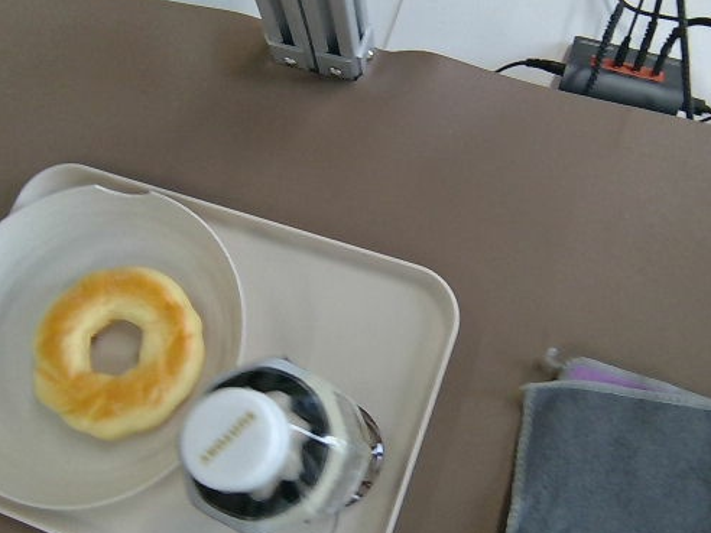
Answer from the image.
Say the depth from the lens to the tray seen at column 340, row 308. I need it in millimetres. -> 419 millimetres
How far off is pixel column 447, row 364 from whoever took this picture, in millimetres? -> 403 millimetres
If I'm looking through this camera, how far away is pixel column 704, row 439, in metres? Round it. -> 0.37 metres
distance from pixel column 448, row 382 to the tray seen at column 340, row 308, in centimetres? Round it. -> 8 centimetres
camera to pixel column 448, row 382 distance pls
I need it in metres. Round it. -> 0.40 metres
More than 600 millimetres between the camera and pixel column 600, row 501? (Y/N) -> N
